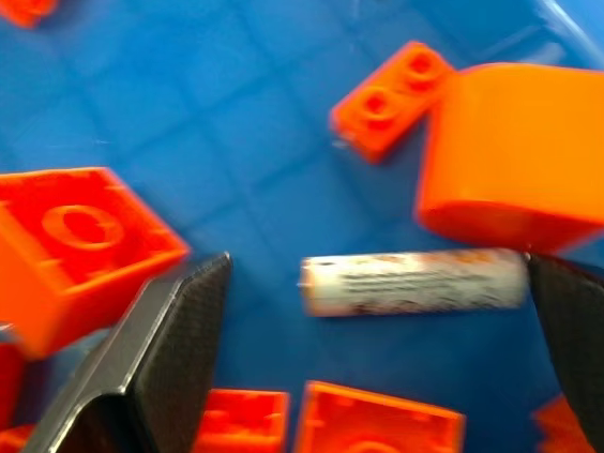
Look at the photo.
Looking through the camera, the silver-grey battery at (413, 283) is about 9.5 cm away.
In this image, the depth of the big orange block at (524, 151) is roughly 8.1 cm.
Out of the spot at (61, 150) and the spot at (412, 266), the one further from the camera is the spot at (61, 150).
